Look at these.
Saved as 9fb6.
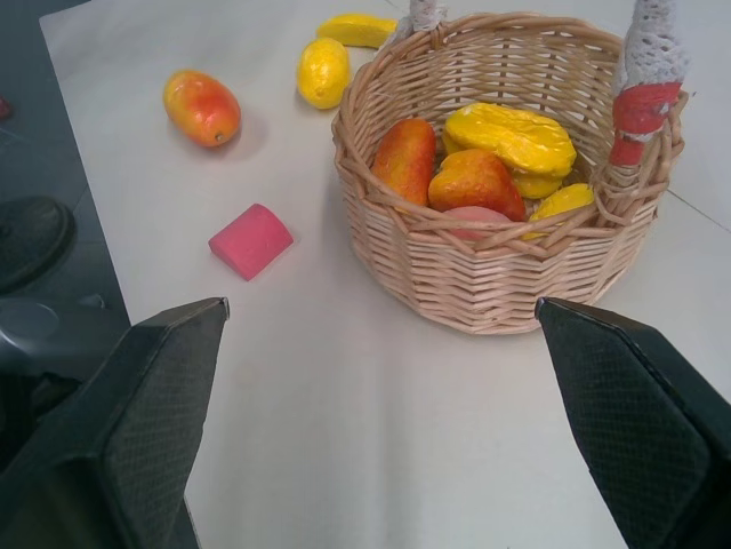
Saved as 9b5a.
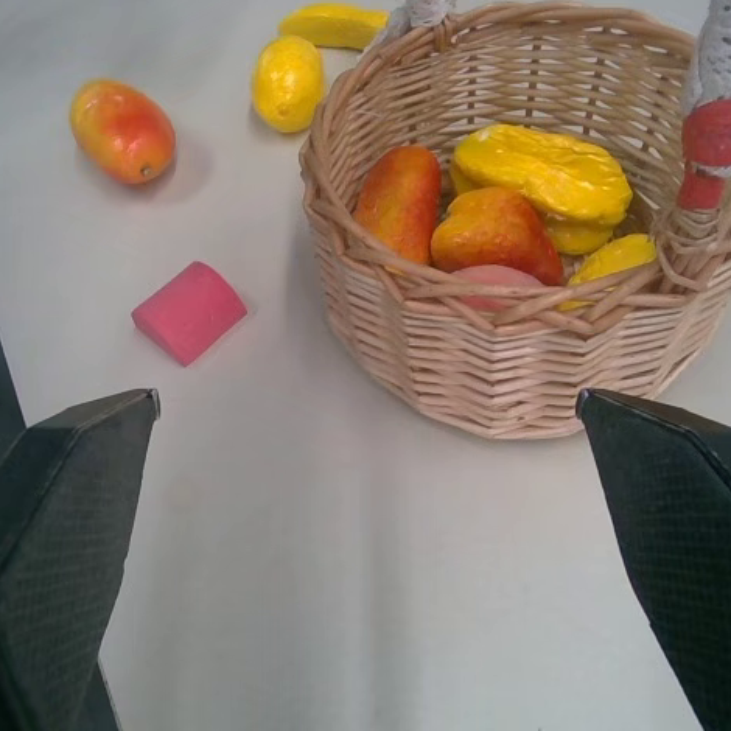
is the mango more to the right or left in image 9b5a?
left
